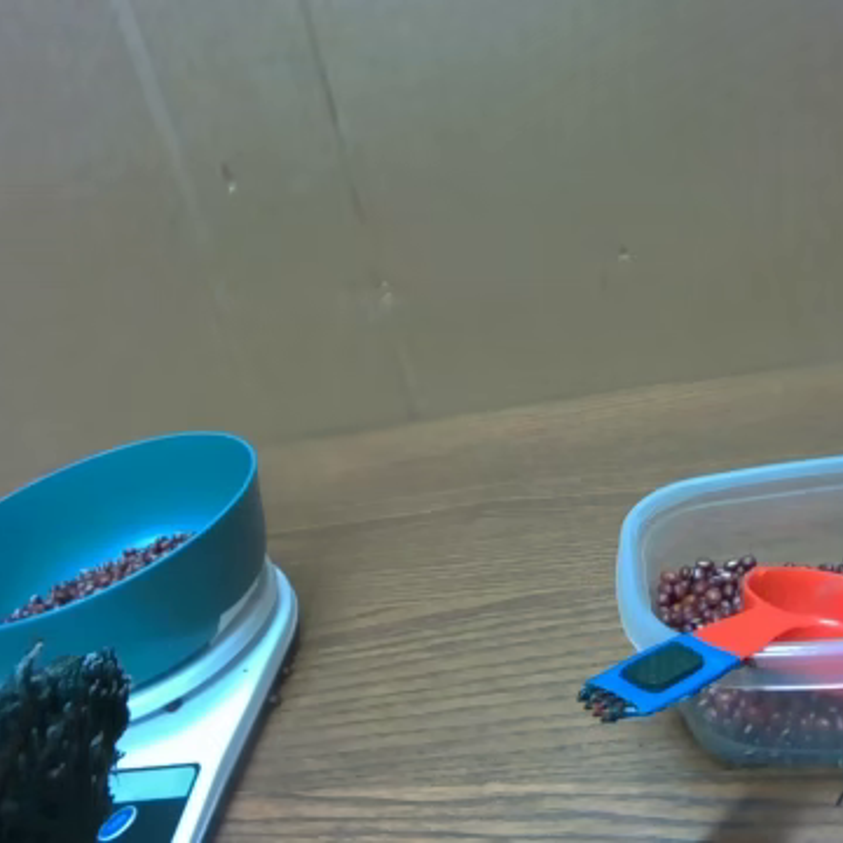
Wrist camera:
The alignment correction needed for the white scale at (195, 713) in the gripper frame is 5.5 in to the left and 7.7 in down.
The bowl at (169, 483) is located 15.8 in from the end effector's fingertips.
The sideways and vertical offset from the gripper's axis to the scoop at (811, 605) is 4.5 in to the right and 4.3 in down.
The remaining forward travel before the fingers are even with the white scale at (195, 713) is 7.4 in.
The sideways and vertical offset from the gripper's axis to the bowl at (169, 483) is 7.7 in to the left and 5.8 in down.
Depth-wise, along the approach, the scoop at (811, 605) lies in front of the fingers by 6.2 in.
